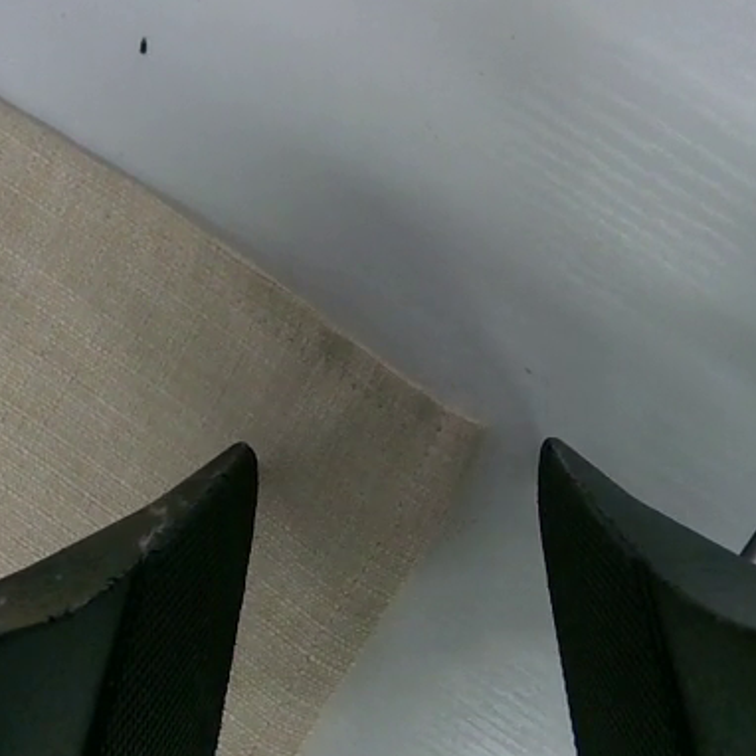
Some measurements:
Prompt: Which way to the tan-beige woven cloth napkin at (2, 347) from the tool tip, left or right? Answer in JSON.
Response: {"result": "left"}

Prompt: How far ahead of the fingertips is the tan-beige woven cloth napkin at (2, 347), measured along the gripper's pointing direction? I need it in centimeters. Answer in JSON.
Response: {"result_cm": 1.8}

